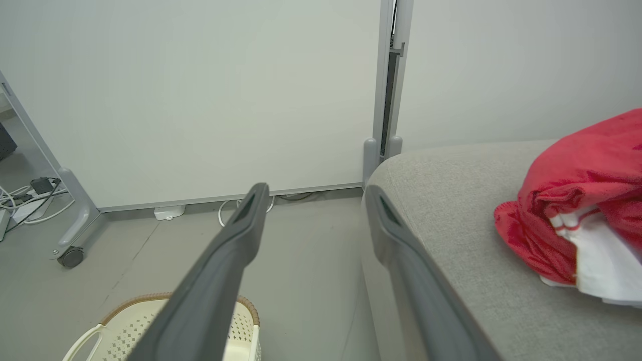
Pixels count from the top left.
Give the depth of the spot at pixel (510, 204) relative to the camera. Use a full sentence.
From where the picture was taken, the spot at pixel (510, 204) is about 255 millimeters away.

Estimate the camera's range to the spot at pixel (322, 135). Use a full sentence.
The camera is separated from the spot at pixel (322, 135) by 729 millimeters.

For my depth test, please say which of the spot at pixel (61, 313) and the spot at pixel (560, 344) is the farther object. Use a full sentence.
Of the spot at pixel (61, 313) and the spot at pixel (560, 344), the one with the larger depth is the spot at pixel (61, 313).

